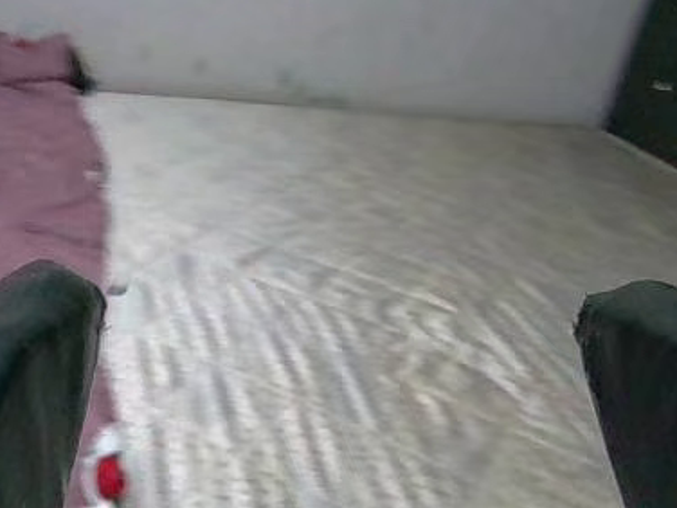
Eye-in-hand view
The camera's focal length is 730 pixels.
<question>Depth of the spot at x=656, y=292 from the viewer?</question>
<answer>10 cm</answer>
<question>What's the front-to-back distance from the spot at x=220, y=499 to the spot at x=249, y=166, relative to the camera?</question>
<answer>66 cm</answer>
<question>So how far away from us is the spot at x=371, y=195 in this picture?</question>
<answer>124 cm</answer>
<question>which is deeper the spot at x=305, y=280 or the spot at x=180, y=184</question>
<answer>the spot at x=180, y=184</answer>
<question>what is distance between the spot at x=305, y=280 and the spot at x=587, y=280</question>
<answer>45 cm</answer>
<question>What depth would a depth sensor at the camera report for the spot at x=587, y=280?</question>
<answer>111 cm</answer>
